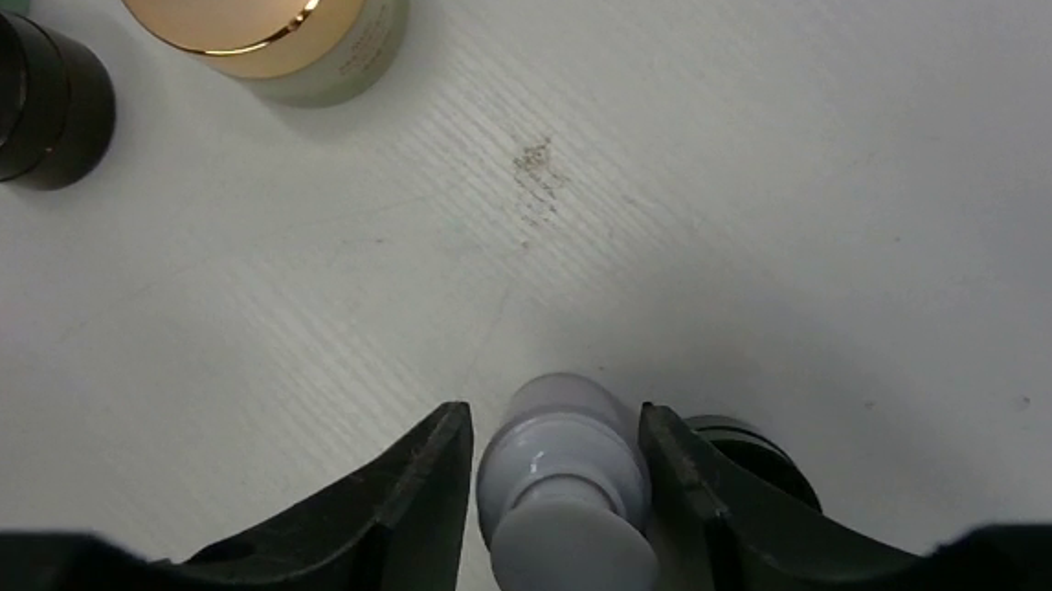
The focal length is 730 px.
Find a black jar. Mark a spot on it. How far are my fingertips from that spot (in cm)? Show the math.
Where the fingertips would meet: pixel (552, 416), depth ≈ 14.9 cm
Black jar: pixel (41, 89), depth ≈ 17.7 cm
Forward = object depth - fingertip depth = 17.7 - 14.9 = 2.8 cm
Right of the fingertips ≈ -12.7 cm
Down from the fingertips ≈ -7.7 cm
Distance = √(forward² + right² + down²) = √(2.8² + (-12.7)² + (-7.7)²) = 15.1 cm
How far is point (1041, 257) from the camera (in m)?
0.184
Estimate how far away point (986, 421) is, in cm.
18.6
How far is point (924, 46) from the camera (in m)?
0.184
